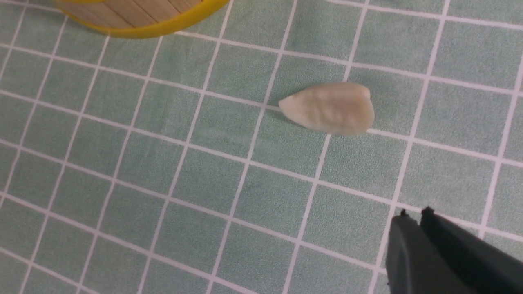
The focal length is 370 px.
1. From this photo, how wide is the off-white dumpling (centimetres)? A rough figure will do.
3 cm
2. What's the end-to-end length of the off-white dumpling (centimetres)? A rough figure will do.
6 cm
